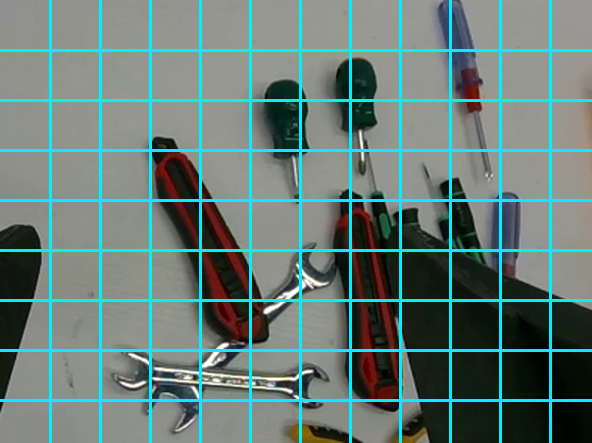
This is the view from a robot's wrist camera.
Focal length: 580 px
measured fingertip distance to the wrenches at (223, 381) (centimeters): 26
